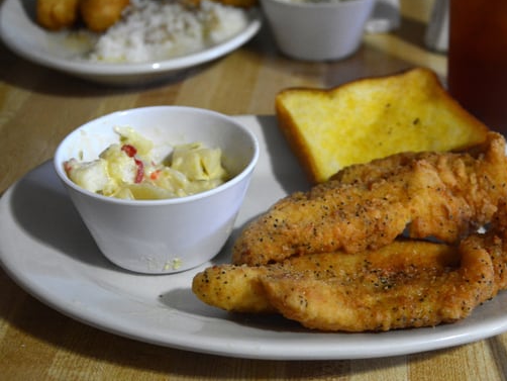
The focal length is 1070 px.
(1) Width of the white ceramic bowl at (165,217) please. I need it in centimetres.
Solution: 9.0 centimetres.
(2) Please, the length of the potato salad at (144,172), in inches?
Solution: 3.1 inches.
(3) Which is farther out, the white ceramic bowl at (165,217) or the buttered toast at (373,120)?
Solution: The buttered toast.
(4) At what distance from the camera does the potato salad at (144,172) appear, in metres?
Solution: 0.526 metres.
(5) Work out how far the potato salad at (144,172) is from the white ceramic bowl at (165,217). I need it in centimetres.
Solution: 4.2 centimetres.
